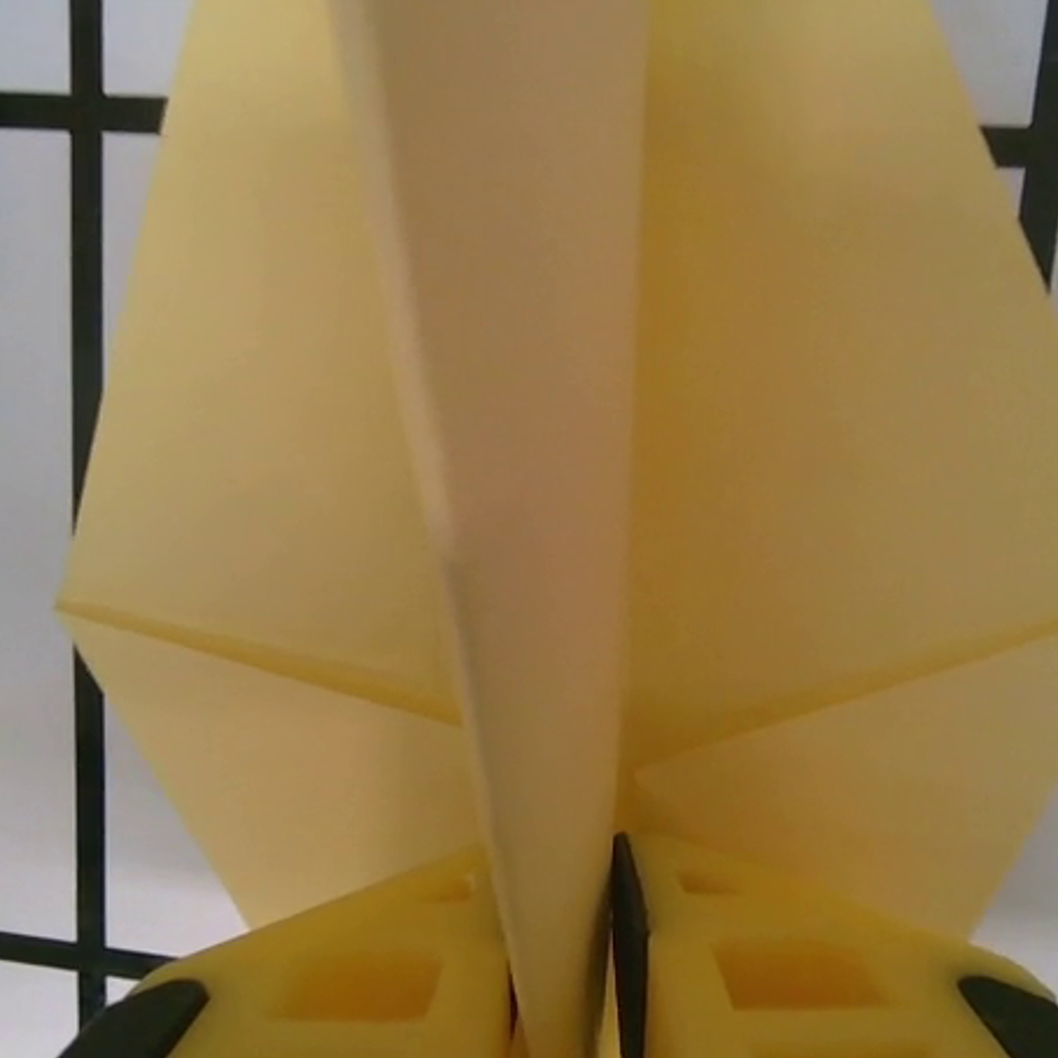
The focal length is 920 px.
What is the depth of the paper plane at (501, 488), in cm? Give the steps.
Real span ≈ 11.0 cm
Edge pixels: (84, 656), (1038, 274)
Apparent span = √((1038 − 84)² + (656 − 274)²) = 1028 px
Depth = focal length × real span / apparent span = 920 × 11.0 / 1028 = 9.8 cm
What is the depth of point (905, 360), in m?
0.09
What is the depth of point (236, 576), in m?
0.10
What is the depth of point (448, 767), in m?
0.10
